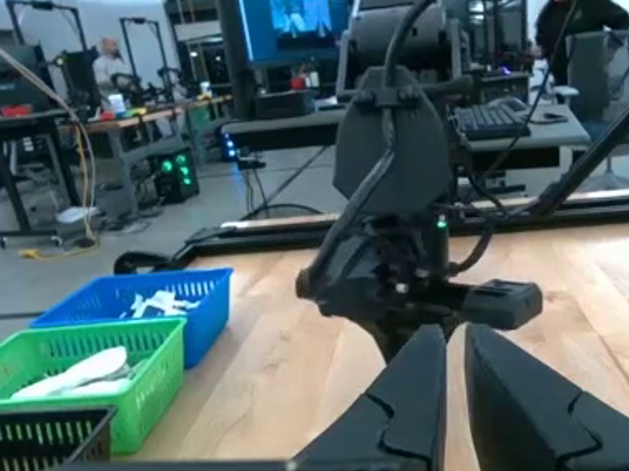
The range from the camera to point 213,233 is eighty-eight centimetres.
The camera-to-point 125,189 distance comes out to four hundred fifty-three centimetres.
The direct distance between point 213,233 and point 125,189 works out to three hundred eighty-nine centimetres.
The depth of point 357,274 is thirty-one centimetres.
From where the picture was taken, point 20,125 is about four hundred thirty centimetres away.
